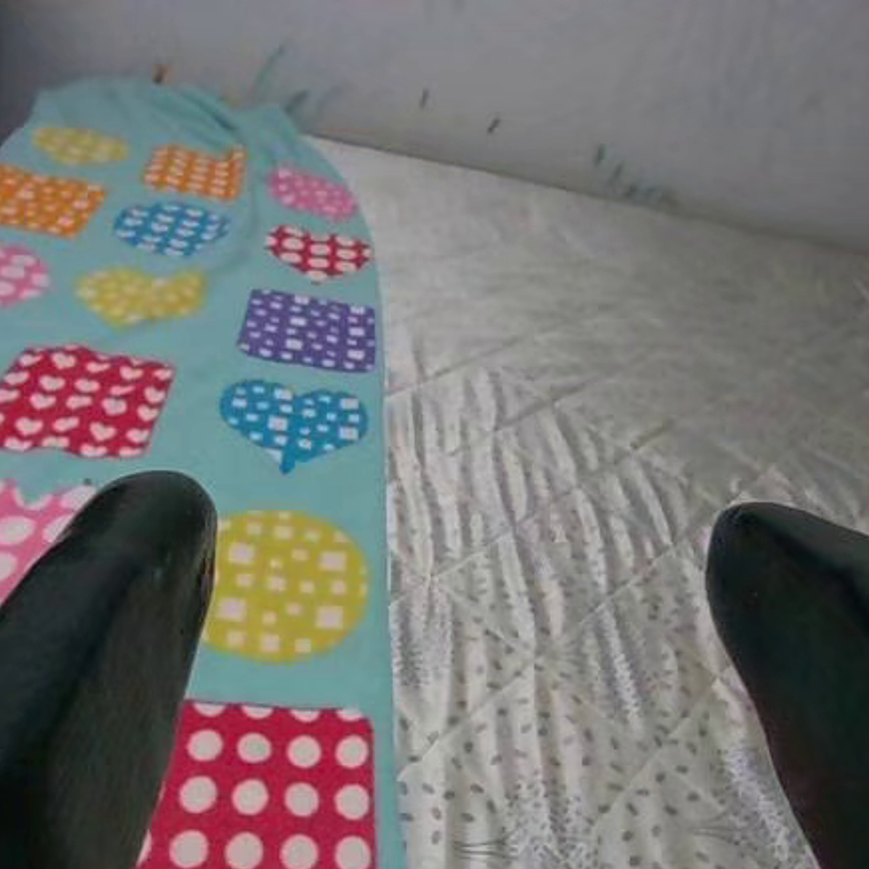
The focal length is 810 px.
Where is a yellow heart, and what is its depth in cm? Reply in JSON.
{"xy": [130, 297], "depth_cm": 75.4}
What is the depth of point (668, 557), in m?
0.64
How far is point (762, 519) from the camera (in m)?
0.09
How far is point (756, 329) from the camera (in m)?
1.03
